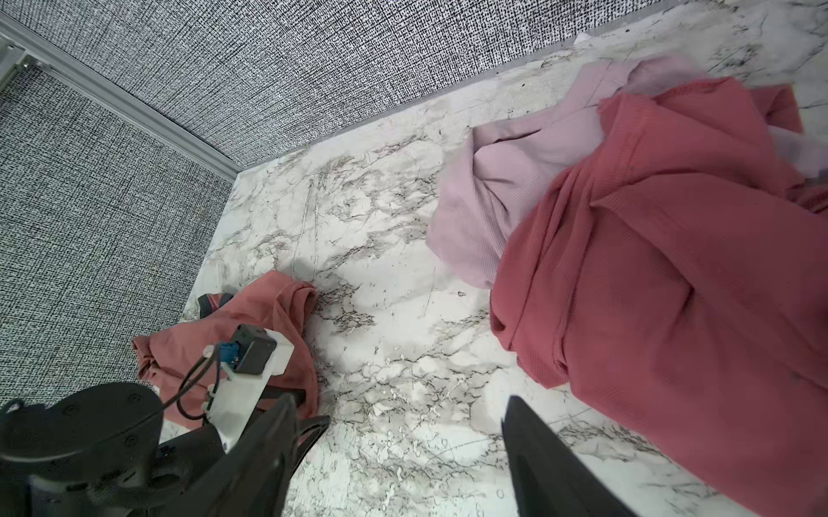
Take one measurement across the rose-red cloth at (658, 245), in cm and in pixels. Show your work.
True size ≈ 20.3 cm
Endpoints: (658, 94), (658, 448)
Size in pixels = 448 - 94 = 354 px
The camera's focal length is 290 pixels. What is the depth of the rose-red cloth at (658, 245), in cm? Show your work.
Distance from the camera = focal length × true size / size in pixels = 290 × 20.3 / 354 = 16.6 cm
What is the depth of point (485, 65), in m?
0.404
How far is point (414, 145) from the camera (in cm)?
42.1
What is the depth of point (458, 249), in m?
0.286
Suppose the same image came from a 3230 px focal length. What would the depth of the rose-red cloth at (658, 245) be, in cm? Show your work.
Distance from the camera = focal length × true size / size in pixels = 3230 × 20.3 / 354 = 185.2 cm
